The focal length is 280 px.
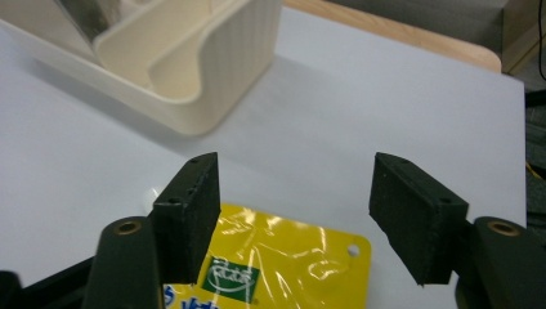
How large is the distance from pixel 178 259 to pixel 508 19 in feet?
6.06

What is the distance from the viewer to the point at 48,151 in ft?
0.71

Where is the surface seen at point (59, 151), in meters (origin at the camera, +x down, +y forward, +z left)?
(-0.003, 0.215, 0.165)

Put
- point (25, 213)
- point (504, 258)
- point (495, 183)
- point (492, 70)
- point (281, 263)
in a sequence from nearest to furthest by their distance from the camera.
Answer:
point (504, 258), point (281, 263), point (25, 213), point (495, 183), point (492, 70)

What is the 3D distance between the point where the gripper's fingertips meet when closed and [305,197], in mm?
93

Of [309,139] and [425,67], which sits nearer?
[309,139]

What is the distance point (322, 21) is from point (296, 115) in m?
0.15

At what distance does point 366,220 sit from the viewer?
0.635ft

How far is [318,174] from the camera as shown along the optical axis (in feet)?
0.70

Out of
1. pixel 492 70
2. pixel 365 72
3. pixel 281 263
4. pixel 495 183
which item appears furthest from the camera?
pixel 492 70

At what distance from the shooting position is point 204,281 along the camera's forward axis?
16.1 cm

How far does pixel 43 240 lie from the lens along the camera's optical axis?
0.18 m

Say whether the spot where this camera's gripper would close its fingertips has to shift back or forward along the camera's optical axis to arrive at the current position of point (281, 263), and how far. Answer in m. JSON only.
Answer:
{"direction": "forward", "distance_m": 0.054}

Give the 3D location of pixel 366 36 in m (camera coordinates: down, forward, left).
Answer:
(-0.131, 0.307, -0.104)

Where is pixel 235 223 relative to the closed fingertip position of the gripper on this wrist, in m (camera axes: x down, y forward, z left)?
(0.036, 0.068, 0.033)

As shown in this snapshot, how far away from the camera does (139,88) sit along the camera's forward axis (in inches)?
7.19

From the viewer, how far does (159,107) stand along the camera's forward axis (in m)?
0.19

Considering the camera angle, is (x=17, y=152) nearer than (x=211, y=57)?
No

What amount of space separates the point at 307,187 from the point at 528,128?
1.23 meters

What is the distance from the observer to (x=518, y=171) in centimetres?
21.9

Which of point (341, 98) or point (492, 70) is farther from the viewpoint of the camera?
point (492, 70)

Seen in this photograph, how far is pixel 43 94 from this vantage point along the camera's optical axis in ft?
0.81

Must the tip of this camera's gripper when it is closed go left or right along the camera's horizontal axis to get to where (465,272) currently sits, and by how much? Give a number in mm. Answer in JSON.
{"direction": "right", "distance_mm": 37}

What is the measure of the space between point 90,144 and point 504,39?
171.1cm

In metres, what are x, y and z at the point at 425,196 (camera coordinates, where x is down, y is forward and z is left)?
(0.011, 0.072, -0.040)

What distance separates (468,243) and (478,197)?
17.7cm

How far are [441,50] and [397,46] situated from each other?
73 mm
